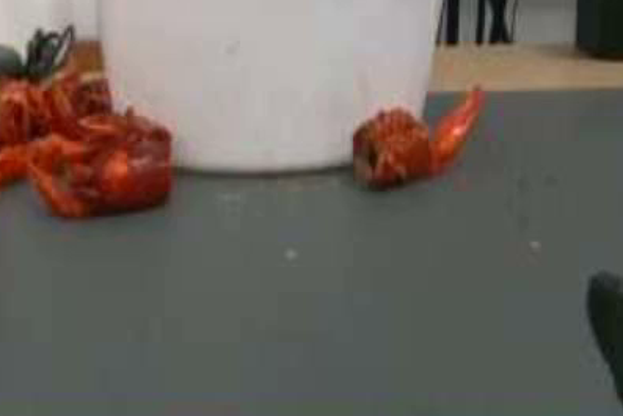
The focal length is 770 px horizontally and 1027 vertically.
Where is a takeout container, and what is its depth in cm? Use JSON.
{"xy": [258, 44], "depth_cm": 37.3}
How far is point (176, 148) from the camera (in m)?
0.408
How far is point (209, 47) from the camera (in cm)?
37.9
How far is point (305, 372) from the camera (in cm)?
23.2
